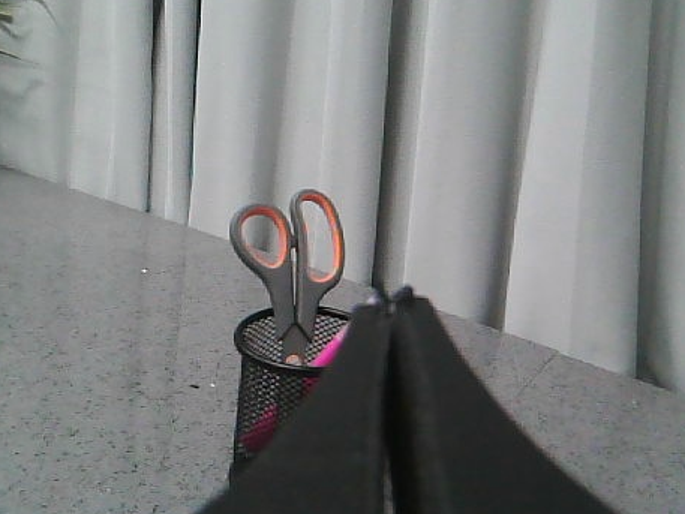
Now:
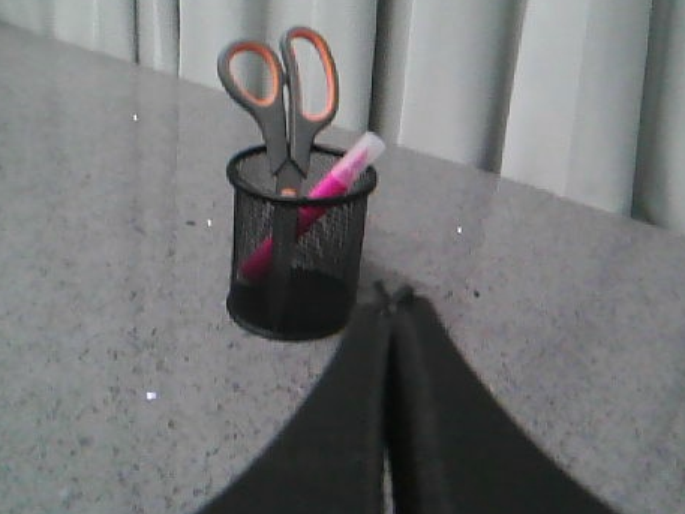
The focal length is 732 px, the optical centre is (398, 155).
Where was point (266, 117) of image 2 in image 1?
[273, 280]
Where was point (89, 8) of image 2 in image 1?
[105, 158]
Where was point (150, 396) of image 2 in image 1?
out of view
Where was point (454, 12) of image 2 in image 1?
[456, 171]
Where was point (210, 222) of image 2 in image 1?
[214, 385]
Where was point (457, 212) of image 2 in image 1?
hidden
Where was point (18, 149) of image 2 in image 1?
[28, 305]
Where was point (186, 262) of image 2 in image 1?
[189, 430]
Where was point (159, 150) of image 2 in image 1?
[166, 305]
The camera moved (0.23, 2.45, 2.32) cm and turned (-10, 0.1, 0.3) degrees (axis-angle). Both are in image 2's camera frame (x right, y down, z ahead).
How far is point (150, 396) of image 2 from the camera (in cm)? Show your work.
In image 1: out of view, so can't triangulate
Estimated depth ≈ 38.4 cm
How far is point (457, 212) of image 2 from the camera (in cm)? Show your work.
In image 1: hidden, so can't triangulate
Estimated depth ≈ 64.4 cm
